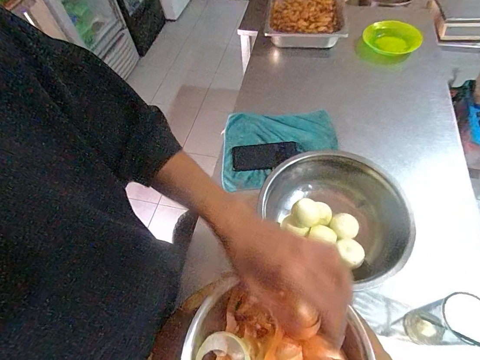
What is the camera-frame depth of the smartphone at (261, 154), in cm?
72.4
